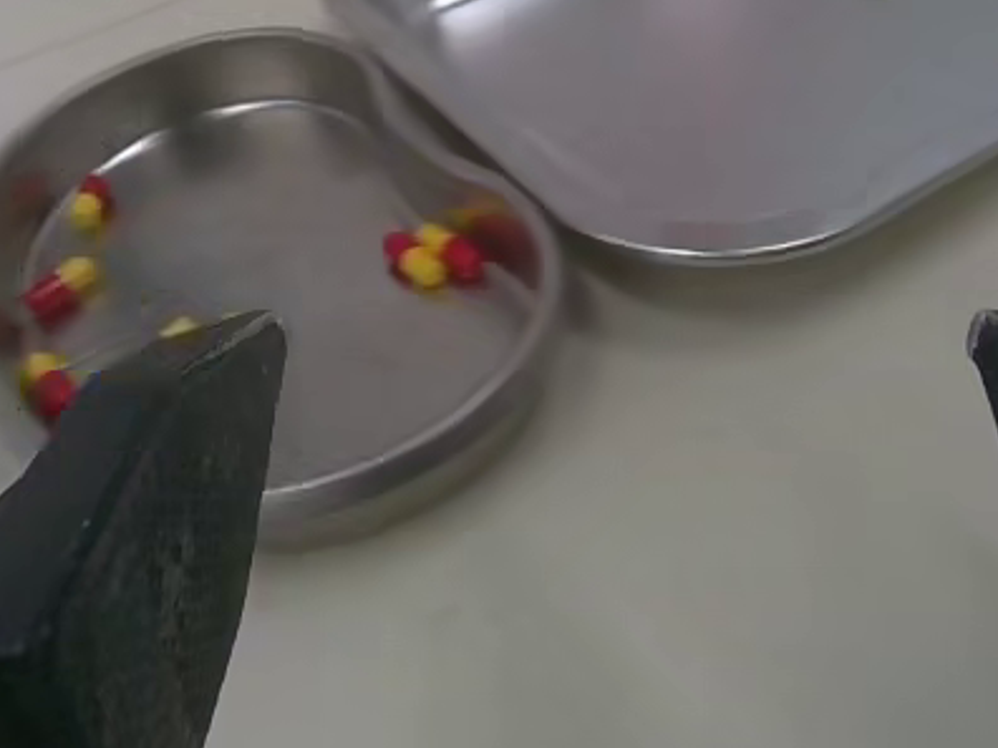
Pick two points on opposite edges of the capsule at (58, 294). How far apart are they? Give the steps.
Actual size: about 1.9 cm
Edge pixels: (31, 315), (98, 267)
Size in pixels = sqrt((98 - 31)^2 + (315 - 267)^2) = 82 px
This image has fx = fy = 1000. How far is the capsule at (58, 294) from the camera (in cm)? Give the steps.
Distance = focal length * actual size / size in pixels = 1000 * 1.9 / 82 = 23.2 cm
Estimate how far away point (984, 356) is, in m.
0.101
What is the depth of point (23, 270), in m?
0.234
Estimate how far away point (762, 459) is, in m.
0.181
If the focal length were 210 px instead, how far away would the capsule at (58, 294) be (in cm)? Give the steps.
Distance = focal length * actual size / size in pixels = 210 * 1.9 / 82 = 4.9 cm
